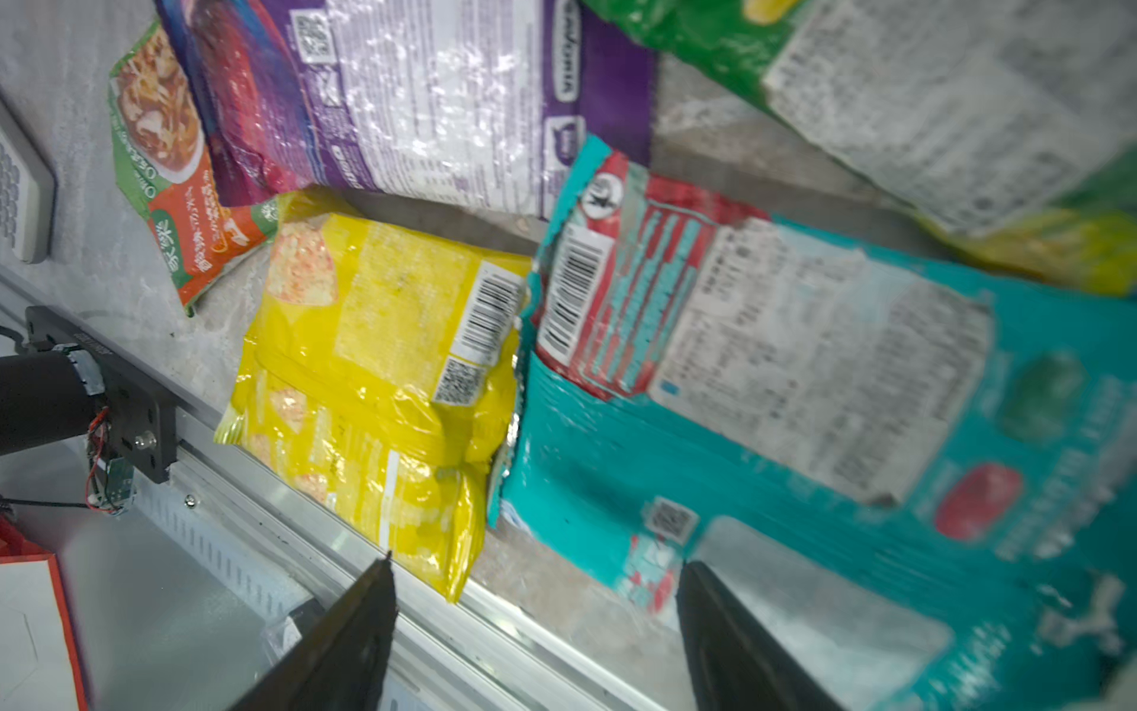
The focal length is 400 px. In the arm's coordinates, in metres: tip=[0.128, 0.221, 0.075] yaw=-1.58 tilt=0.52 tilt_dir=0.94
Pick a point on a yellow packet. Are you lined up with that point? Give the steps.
Yellow packet: pixel (373, 401)
Spot straight below the gripper: (582, 506)
Offset right in the image ≈ -0.075 m
Offset up in the image ≈ 0.027 m
Image right, in the arm's axes = (cos(yaw), sin(yaw)) = (cos(-1.58), sin(-1.58)) = (-0.009, -1.000)
Image up, in the arm's axes = (-sin(yaw), cos(yaw)) = (1.000, -0.009)
Move = offset right × image right + offset up × image up = -0.075 × (-0.009, -1.000) + 0.027 × (1.000, -0.009) = (0.028, 0.075) m
New position = tip + move = (0.128, 0.221) + (0.028, 0.075) = (0.156, 0.296) m
Length of the move = √(0.028² + 0.075²) = 0.080 m
Lined up (within 0.02 m)? 0.080 ≥ 0.02, so no
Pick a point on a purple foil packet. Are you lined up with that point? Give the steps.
Purple foil packet: pixel (432, 99)
Spot straight below the gripper: (582, 506)
Offset right in the image ≈ -0.046 m
Offset up in the image ≈ 0.116 m
Image right, in the arm's axes = (cos(yaw), sin(yaw)) = (cos(-1.58), sin(-1.58)) = (-0.009, -1.000)
Image up, in the arm's axes = (-sin(yaw), cos(yaw)) = (1.000, -0.009)
Move = offset right × image right + offset up × image up = -0.046 × (-0.009, -1.000) + 0.116 × (1.000, -0.009) = (0.116, 0.045) m
New position = tip + move = (0.128, 0.221) + (0.116, 0.045) = (0.244, 0.266) m
Length of the move = √(0.116² + 0.045²) = 0.124 m
Lined up (within 0.02 m)? 0.124 ≥ 0.02, so no
